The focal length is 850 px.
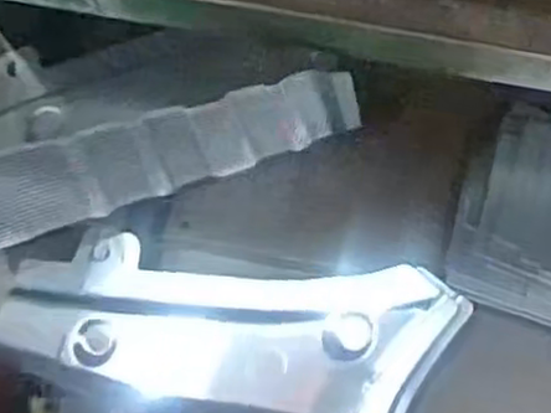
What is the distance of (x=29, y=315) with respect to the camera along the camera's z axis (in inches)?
25.49

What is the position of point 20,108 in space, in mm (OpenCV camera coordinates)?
(-184, -73, 645)

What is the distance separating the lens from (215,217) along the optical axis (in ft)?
2.139

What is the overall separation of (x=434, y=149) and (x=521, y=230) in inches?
3.76

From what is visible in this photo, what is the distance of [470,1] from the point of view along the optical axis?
1.635ft

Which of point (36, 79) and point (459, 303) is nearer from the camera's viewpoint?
point (459, 303)

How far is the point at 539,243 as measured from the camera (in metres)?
0.598

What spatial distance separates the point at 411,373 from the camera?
0.603m

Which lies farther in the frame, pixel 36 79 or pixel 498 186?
pixel 36 79

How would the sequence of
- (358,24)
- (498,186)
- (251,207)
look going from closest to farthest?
1. (358,24)
2. (498,186)
3. (251,207)

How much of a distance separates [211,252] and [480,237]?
0.666 ft

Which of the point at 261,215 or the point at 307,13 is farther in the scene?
the point at 261,215

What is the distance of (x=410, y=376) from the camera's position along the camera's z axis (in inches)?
23.76

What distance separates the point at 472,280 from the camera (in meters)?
0.603

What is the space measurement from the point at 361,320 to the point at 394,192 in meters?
0.111

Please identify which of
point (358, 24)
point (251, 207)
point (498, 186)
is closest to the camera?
point (358, 24)

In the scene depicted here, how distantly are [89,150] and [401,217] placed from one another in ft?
0.796

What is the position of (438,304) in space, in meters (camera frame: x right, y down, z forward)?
(0.115, 0.069, 0.600)

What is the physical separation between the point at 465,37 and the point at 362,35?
0.066 metres

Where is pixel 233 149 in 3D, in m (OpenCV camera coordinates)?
(-0.028, -0.039, 0.585)

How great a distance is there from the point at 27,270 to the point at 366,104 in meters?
0.277

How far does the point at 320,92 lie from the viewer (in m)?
0.560

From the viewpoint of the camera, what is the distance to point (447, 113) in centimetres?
63.6
